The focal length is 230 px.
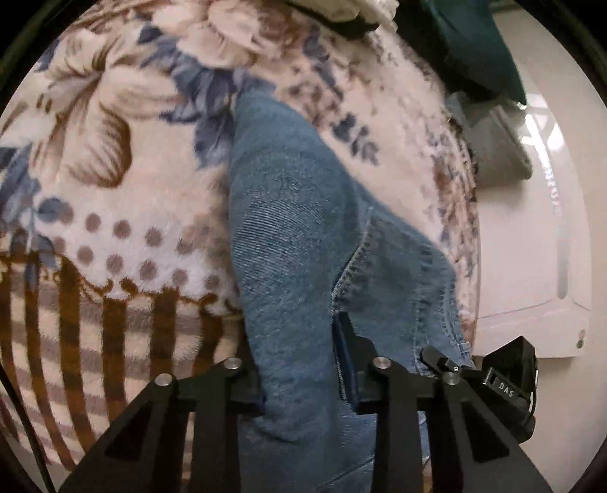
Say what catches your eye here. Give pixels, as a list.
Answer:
- dark green cloth (467, 46)
- white cabinet (531, 266)
- grey cloth (501, 152)
- floral fleece blanket (114, 190)

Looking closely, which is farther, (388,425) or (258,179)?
(258,179)

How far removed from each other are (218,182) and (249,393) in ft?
0.41

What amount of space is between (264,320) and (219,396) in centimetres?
3.5

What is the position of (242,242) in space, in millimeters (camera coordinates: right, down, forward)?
(-26, -6, 96)

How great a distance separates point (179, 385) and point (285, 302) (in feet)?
0.17

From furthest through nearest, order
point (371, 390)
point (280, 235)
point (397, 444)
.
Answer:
point (280, 235) > point (371, 390) > point (397, 444)

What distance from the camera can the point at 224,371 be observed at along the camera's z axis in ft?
0.23

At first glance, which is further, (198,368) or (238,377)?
(198,368)

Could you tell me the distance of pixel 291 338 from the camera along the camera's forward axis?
85 millimetres

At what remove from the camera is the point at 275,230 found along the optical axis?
96 millimetres

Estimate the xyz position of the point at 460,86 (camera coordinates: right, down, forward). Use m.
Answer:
(0.593, -0.650, 0.551)

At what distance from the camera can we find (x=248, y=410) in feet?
0.21

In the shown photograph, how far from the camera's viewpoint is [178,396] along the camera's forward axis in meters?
0.06

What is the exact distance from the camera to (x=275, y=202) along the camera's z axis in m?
0.10

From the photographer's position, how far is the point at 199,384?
0.223 ft

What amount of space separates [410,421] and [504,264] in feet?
2.75

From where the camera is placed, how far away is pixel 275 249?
0.308ft
